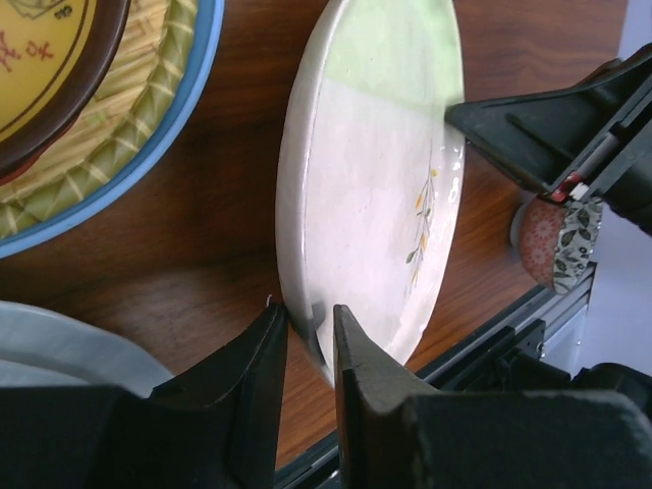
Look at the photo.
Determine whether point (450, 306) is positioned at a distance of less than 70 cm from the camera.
yes

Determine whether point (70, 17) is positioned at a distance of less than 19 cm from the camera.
yes

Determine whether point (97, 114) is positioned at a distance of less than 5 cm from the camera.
no

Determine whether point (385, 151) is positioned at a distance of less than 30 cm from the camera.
yes

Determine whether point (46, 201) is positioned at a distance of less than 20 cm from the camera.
yes

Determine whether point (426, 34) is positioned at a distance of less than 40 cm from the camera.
yes

